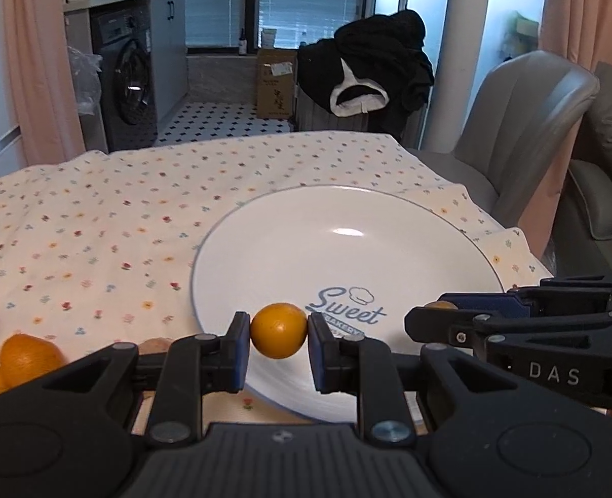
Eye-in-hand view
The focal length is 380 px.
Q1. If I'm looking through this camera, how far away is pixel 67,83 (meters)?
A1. 0.943 m

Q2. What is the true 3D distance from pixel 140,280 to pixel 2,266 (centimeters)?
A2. 13.3 cm

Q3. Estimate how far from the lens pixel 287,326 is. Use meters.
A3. 0.141 m

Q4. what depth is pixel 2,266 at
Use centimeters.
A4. 24.2 cm

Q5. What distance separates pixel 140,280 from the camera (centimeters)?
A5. 26.0 cm

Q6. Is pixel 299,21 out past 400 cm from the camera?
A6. No

